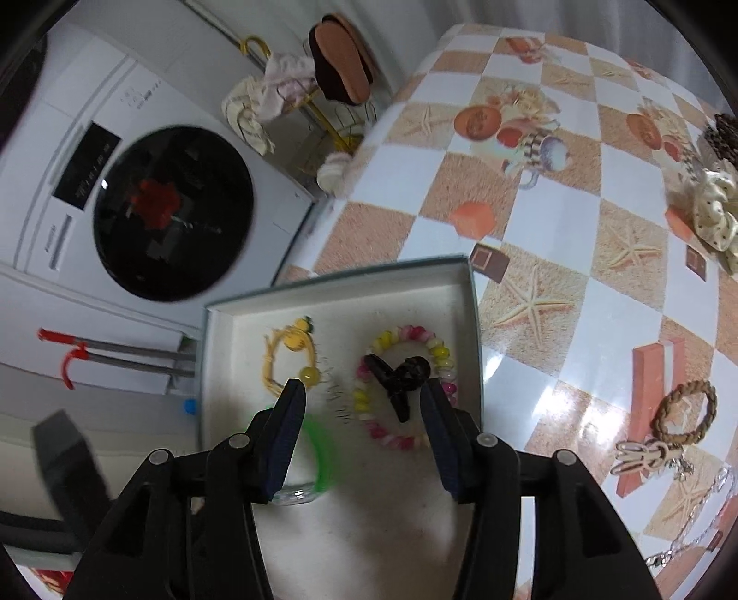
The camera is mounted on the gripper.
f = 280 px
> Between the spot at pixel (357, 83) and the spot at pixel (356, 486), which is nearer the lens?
spot at pixel (356, 486)
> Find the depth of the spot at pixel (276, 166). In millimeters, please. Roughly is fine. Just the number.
822
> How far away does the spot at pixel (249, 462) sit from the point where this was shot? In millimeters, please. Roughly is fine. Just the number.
65
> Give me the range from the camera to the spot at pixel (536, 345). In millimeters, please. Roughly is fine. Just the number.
142
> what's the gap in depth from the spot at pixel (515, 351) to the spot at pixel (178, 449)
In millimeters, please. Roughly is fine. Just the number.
431
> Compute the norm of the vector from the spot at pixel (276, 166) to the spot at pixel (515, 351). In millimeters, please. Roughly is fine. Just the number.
925
